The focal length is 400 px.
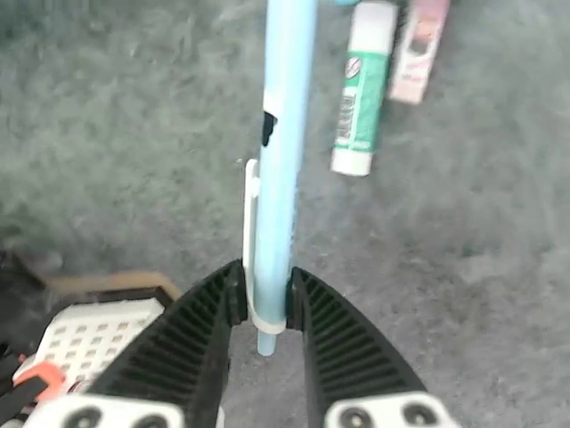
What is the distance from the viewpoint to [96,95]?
201mm

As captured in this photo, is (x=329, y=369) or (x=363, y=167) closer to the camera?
(x=329, y=369)

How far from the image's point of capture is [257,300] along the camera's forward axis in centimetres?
12.6

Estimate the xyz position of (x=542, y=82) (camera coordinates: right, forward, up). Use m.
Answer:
(0.139, 0.223, 0.073)

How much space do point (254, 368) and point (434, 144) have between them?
171 millimetres

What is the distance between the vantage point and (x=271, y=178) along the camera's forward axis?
10.6 cm

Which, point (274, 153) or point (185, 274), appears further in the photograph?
point (185, 274)

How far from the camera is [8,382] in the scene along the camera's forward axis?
21.8 centimetres

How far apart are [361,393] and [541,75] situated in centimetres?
21.8

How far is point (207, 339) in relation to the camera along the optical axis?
9.7cm

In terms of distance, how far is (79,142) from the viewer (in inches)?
8.09

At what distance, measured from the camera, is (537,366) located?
27.3cm

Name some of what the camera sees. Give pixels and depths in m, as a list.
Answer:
- light blue pen (283, 152): 0.102 m

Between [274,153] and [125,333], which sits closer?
[274,153]

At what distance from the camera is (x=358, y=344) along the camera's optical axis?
0.097 metres

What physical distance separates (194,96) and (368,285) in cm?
14.6

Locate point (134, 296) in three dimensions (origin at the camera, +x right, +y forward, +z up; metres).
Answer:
(-0.090, 0.227, -0.046)

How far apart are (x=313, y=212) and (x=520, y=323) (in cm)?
15.8
